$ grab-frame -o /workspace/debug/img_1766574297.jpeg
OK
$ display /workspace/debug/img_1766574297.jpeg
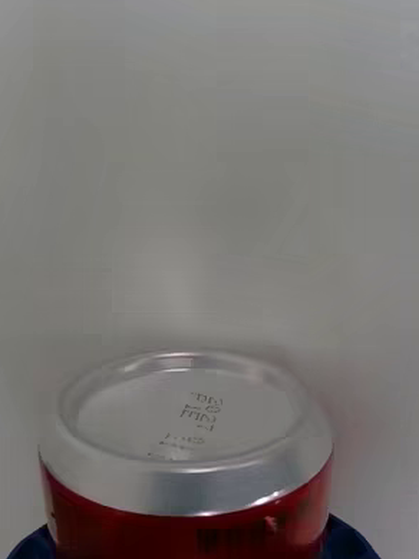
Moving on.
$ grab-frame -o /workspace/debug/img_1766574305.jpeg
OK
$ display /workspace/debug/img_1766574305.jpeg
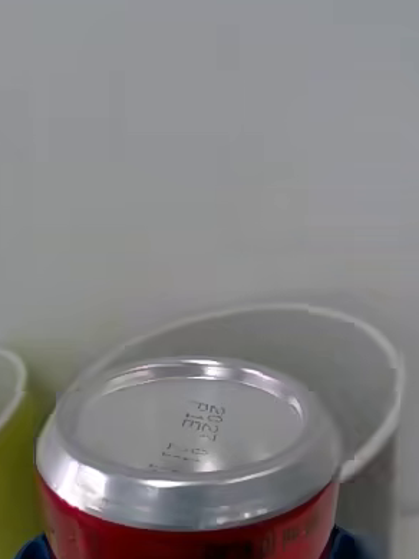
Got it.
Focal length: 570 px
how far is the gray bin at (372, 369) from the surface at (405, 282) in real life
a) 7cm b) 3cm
a) 7cm
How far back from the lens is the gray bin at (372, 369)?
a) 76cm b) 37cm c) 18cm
b) 37cm
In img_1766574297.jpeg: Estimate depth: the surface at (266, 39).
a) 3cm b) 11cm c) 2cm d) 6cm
b) 11cm
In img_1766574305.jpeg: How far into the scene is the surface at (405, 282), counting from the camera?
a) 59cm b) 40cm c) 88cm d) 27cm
b) 40cm
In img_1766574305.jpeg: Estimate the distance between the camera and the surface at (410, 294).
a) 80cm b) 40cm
b) 40cm
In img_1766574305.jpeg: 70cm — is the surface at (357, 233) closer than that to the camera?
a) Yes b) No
a) Yes
